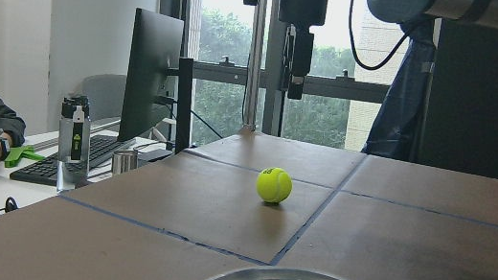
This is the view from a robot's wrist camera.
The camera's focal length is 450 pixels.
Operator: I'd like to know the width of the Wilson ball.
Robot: Roughly 6.5 centimetres.
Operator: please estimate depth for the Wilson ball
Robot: Roughly 81.0 centimetres.
